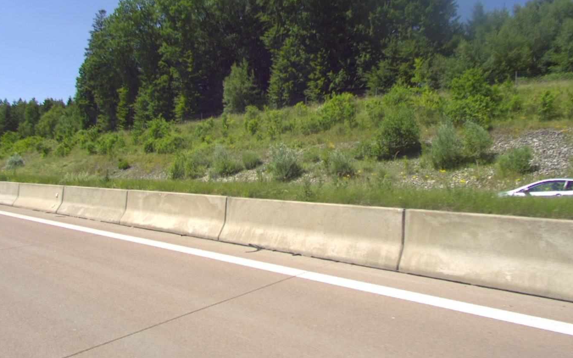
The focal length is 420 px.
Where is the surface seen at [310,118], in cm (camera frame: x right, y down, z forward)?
(271, -696, 4989)

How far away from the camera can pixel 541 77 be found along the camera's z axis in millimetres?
50271

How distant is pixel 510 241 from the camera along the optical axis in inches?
204

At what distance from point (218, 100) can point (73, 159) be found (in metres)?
27.1

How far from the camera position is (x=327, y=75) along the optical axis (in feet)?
198

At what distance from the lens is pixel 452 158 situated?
100 ft

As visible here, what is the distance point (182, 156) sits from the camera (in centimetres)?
4542

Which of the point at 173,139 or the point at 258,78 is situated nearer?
the point at 173,139

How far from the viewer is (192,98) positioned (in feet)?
243

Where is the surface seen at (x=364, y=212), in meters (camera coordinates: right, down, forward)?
(1.13, 0.48, 6.35)

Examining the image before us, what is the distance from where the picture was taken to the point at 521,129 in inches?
1306

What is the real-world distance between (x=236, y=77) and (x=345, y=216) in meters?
65.6

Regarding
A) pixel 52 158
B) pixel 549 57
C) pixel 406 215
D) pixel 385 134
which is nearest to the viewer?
pixel 406 215

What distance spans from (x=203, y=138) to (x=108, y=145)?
18065 millimetres

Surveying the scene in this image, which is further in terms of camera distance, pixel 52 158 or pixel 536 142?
pixel 52 158

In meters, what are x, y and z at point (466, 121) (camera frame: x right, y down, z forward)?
(12.74, -3.97, 30.90)

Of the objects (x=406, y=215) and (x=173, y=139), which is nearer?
(x=406, y=215)

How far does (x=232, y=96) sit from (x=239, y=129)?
522 inches

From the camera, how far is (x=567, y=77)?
1898 inches

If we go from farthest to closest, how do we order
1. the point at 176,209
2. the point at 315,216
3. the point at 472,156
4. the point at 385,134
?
1. the point at 385,134
2. the point at 472,156
3. the point at 176,209
4. the point at 315,216

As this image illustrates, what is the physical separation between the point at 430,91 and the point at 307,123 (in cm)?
1265

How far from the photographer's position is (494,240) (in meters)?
5.31

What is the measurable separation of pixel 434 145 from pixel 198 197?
1178 inches
